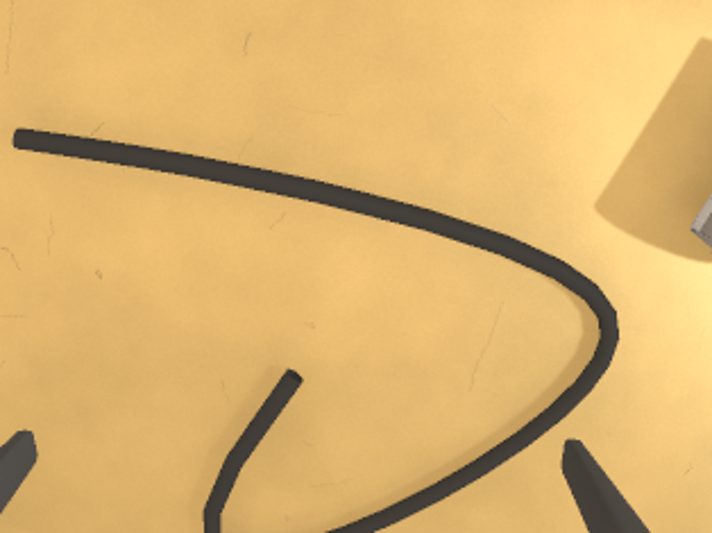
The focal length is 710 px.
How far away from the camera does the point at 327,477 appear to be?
0.230m

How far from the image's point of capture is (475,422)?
0.225m

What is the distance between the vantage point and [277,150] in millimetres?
202

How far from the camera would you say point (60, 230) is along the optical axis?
0.206 metres

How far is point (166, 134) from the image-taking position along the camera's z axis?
0.655 feet

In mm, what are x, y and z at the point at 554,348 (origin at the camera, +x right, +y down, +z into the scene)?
(63, 26, 219)

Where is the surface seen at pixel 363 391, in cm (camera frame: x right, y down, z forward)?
(0.2, 3.9, 22.2)

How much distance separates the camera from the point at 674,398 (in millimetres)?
225

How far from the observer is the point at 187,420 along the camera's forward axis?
224mm

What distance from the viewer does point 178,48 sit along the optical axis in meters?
0.193

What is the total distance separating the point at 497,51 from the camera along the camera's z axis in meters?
0.195
